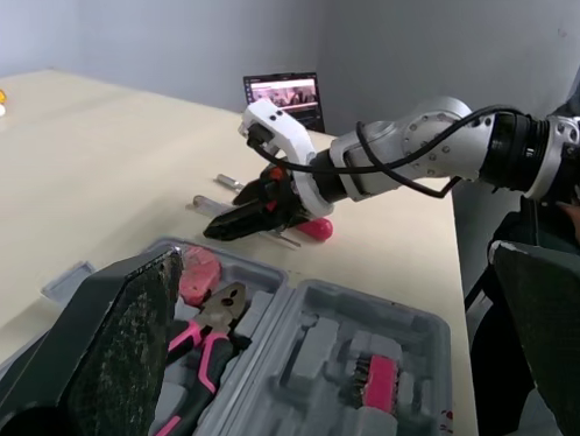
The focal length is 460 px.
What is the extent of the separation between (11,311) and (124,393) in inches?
11.68

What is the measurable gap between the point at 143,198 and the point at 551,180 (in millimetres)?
380

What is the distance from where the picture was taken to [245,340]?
11.49 inches

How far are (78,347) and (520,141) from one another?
0.330 meters

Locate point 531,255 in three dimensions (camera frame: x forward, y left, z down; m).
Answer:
(0.088, -0.047, 0.007)

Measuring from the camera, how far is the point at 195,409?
245mm

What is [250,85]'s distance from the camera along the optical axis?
106.6 centimetres

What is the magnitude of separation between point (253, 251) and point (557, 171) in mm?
252

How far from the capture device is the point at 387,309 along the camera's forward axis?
341 millimetres

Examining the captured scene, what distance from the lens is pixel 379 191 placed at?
0.388 m

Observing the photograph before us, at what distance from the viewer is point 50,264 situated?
14.48 inches

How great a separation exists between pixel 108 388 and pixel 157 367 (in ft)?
0.071

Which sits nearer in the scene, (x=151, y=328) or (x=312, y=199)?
(x=151, y=328)

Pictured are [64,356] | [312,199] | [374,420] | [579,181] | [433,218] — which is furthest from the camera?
[433,218]

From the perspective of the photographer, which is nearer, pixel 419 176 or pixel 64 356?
pixel 64 356

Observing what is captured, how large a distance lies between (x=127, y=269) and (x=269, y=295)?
268mm

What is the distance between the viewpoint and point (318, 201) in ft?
1.299

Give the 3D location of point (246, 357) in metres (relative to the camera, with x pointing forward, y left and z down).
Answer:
(0.280, 0.026, 0.085)

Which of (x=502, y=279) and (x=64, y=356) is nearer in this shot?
(x=64, y=356)

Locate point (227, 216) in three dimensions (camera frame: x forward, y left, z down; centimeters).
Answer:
(42.3, 5.7, -0.1)

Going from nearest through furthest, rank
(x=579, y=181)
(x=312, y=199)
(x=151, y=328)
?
1. (x=151, y=328)
2. (x=579, y=181)
3. (x=312, y=199)

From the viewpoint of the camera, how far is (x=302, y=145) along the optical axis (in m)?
0.395

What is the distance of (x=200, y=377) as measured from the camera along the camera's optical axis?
262 mm
